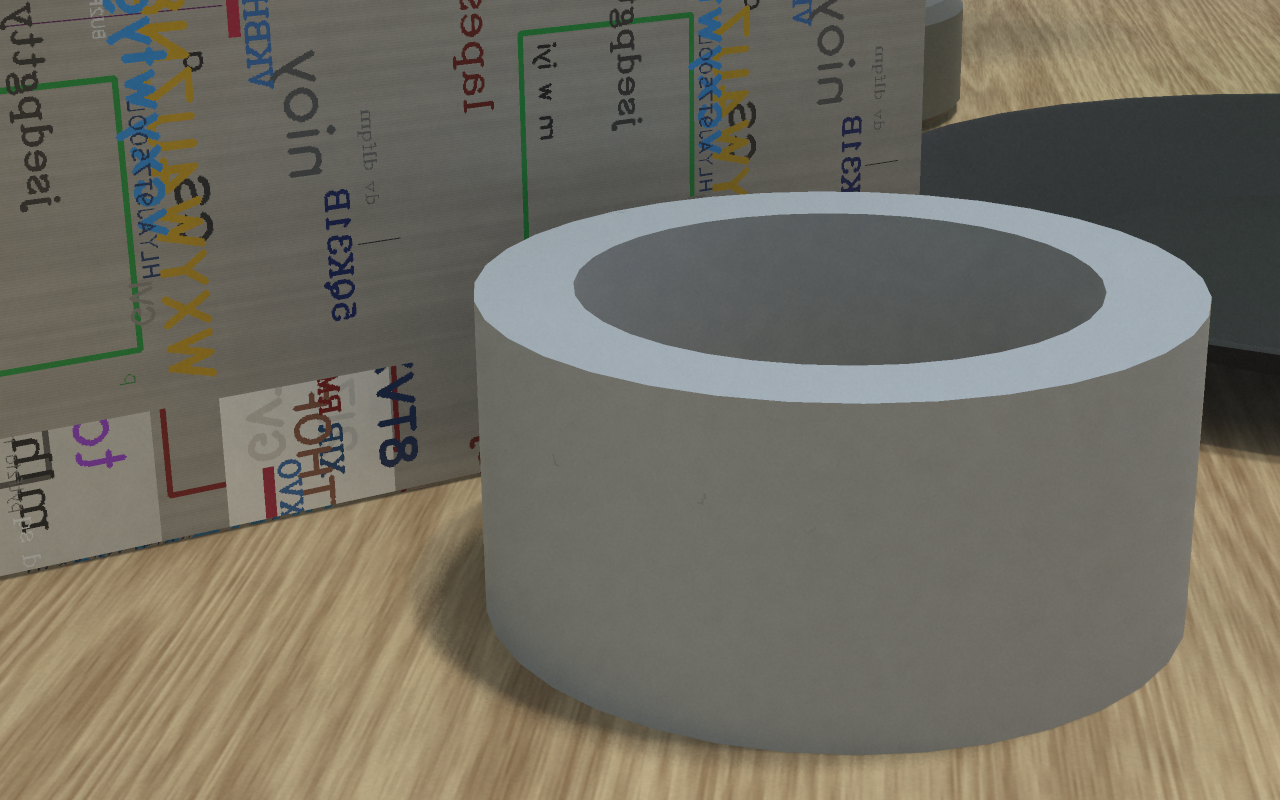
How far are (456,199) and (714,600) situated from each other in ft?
0.345

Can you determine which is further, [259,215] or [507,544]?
[259,215]

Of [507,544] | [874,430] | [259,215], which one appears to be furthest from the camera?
[259,215]

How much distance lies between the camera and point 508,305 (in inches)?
11.74

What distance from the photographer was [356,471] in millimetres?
355

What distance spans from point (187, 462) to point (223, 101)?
0.058 meters

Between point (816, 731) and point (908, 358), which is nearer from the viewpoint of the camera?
point (816, 731)

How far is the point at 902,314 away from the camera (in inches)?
13.63

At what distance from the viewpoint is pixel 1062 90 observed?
0.669m

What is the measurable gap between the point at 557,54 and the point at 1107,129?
0.777 ft

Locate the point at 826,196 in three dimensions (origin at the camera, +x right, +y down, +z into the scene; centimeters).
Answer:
(3.1, -3.4, 35.3)

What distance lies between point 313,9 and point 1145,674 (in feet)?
0.518

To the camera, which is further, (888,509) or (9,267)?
(9,267)

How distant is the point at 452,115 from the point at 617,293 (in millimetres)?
43

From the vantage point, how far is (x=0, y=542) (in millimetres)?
327

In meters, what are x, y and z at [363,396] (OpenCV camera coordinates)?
(-0.045, -0.001, 0.351)

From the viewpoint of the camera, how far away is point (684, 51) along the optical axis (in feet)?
1.191

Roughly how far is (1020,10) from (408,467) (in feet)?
1.681

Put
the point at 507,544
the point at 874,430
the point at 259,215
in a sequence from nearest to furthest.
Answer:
1. the point at 874,430
2. the point at 507,544
3. the point at 259,215

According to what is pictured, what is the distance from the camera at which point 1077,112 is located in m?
0.552

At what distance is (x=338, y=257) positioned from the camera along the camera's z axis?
34.2 centimetres

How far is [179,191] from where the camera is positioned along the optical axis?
0.325 meters

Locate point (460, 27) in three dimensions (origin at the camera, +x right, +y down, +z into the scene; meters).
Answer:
(-0.029, -0.059, 0.341)
